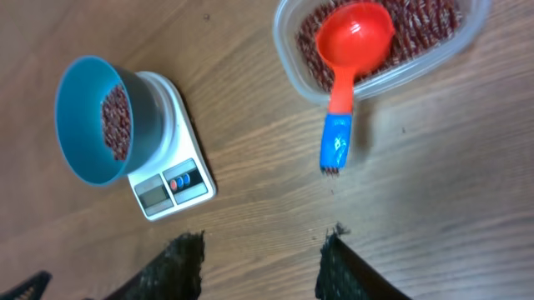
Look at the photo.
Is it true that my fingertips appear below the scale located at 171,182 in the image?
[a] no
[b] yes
b
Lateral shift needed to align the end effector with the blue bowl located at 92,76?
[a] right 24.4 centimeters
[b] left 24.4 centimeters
b
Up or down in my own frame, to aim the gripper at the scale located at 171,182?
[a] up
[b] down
b
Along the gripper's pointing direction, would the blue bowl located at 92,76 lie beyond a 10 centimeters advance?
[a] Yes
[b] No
a
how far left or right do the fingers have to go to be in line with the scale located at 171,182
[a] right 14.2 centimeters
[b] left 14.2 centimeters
b
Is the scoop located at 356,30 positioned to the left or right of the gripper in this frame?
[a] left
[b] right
b
